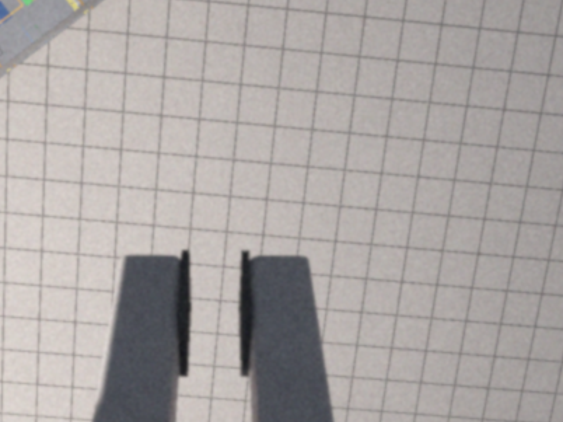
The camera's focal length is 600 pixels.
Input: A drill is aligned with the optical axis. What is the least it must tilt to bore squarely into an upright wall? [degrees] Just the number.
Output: 75
